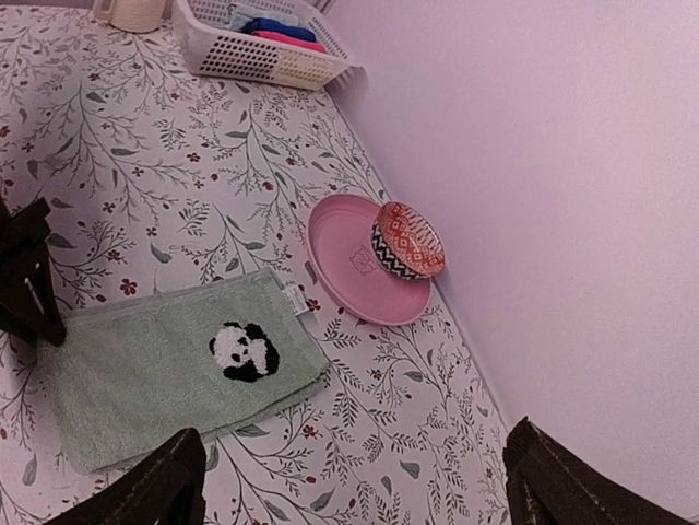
After mirroring the image top-to-bottom, is the green towel at (134, 374) on the right or left side?
Left.

Which direction in the picture, left or right, would the thick lip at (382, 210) travel if it were pushed directly toward the gripper?
Left.

If the black-and-white panda motif's image x-coordinate (increasing rightward) were mistakenly reported using the thick lip's, would the value be too small or too large?
Too large.

If the two objects were slid sideways until they lined up along the camera's line of sight, which would be blocked from view, the thick lip or the black-and-white panda motif?
The thick lip.

If the green towel at (134, 374) swapped spots with whatever lies at the centre of the frame, would the green towel at (134, 374) head left or right?
Right.

